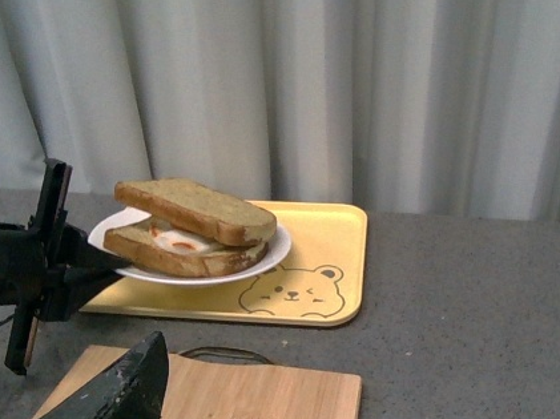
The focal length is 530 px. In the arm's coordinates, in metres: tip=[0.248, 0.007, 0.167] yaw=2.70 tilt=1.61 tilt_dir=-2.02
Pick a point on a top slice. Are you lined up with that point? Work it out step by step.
Top slice: at (194, 208)
Going straight down, the gripper lands: below the image
Offset right in the image ≈ -0.144 m
Offset up in the image ≈ 0.387 m
Image right, in the arm's axes = (cos(yaw), sin(yaw)) = (cos(2.70), sin(2.70)) = (-0.904, 0.427)
Image up, in the arm's axes = (-sin(yaw), cos(yaw)) = (-0.427, -0.904)
Move = offset right × image right + offset up × image up = -0.144 × (-0.904, 0.427) + 0.387 × (-0.427, -0.904) = (-0.035, -0.411) m
Target = tip + move = (0.248, 0.007) + (-0.035, -0.411) = (0.213, -0.404) m
Length of the move = √((-0.035)² + (-0.411)²) = 0.412 m
Lined up (within 0.02 m)? 0.412 ≥ 0.02, so no
